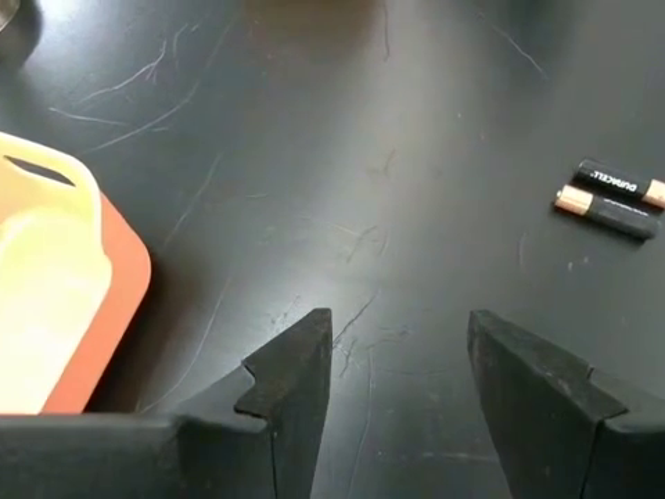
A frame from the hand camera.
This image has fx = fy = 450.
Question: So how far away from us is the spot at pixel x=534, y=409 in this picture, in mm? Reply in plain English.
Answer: The camera sees the spot at pixel x=534, y=409 at a depth of 71 mm.

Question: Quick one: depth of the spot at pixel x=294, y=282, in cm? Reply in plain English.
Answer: The camera is separated from the spot at pixel x=294, y=282 by 20 cm.

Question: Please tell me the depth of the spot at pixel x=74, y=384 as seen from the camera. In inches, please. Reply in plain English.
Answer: Looking through the camera, the spot at pixel x=74, y=384 is about 6 in away.

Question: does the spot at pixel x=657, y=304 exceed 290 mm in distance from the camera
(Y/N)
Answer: N

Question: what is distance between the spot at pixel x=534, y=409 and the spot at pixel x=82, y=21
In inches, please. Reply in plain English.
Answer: Between the spot at pixel x=534, y=409 and the spot at pixel x=82, y=21, the distance is 13 in.

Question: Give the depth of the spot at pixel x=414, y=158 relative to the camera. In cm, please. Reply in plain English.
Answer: Relative to the camera, the spot at pixel x=414, y=158 sits at a depth of 23 cm.

